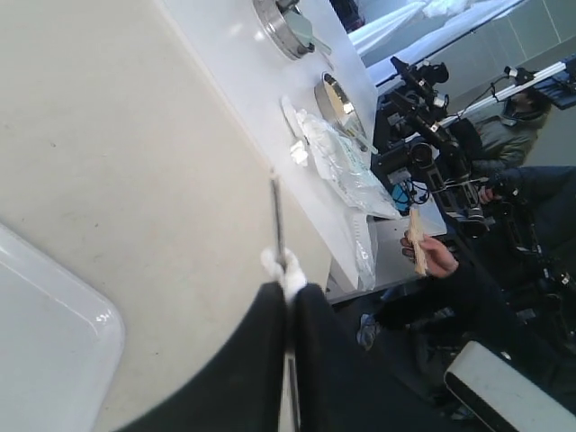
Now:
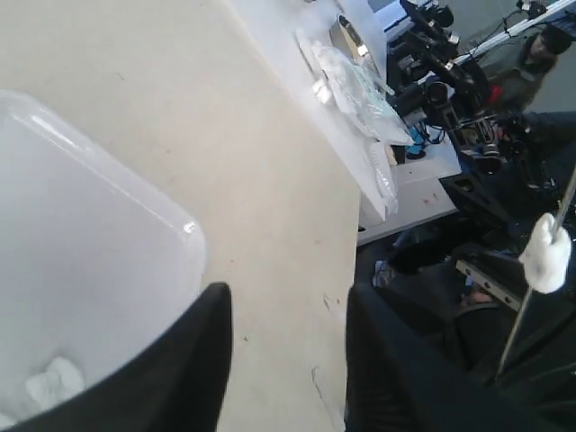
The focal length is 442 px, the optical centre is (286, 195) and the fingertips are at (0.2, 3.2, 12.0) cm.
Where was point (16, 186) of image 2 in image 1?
out of view
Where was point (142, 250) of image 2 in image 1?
[36, 349]
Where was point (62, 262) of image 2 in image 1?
out of view
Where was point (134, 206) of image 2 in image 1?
[35, 294]
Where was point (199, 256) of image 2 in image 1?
[112, 353]
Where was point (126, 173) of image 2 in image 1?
[31, 256]
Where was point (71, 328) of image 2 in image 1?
out of view
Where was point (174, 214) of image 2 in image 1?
[86, 301]
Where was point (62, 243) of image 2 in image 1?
out of view
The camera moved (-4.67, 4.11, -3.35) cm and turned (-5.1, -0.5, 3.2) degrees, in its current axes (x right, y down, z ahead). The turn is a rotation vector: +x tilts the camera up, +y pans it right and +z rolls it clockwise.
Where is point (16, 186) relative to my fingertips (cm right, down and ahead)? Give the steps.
In image 1: out of view, so can't triangulate
Depth by eye: about 28.2 cm
Right of the camera: about -17.0 cm
Down from the camera: about -0.6 cm
From the fingertips = (right, down, depth) - fingertips = (-17.0, -0.6, 28.2) - (0.2, 3.2, 12.0) = (-17.2, -3.8, 16.2) cm
Between the fingers? no
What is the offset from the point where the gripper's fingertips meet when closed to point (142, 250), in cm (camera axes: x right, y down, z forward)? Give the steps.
In image 1: (36, 349)
Lens distortion: small
Corrected for the turn = (36, 349) rotated by (5.1, 0.5, -3.2) degrees = (55, 319)
Parallax in x = 55 - 142 = -87 px
Pixels from centre = 55 - 286 = -231 px
Depth = (focal length * move right - pixels from centre * move ahead) / parallax = (442 * (-4.67) - (-231) * (-3.35)) / (-87) = (-2064.14 - 773.85) / (-87) = -2837.99 / (-87) = 32.6 cm
Right of the camera = (x - centre x) * depth / focal length = (142 - 286) * 32.6 / 442 = -10.6 cm
Down from the camera = (y - centre y) * depth / focal length = (250 - 195) * 32.6 / 442 = 4.1 cm
From the fingertips = (right, down, depth) - fingertips = (-10.6, 4.1, 32.6) - (0.2, 3.2, 12.0) = (-10.8, 0.9, 20.6) cm
Between the fingers? no
